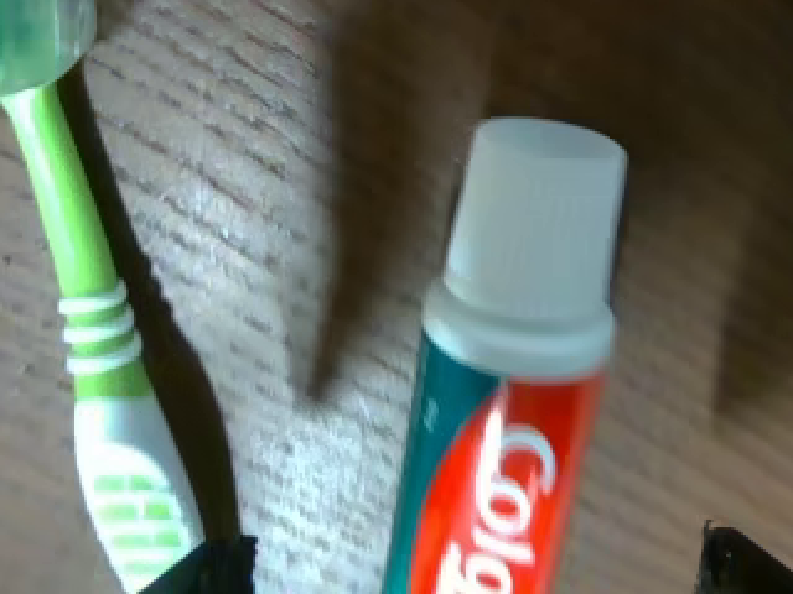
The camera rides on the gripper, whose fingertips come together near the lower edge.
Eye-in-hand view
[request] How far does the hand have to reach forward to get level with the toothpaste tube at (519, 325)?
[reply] 0.6 cm
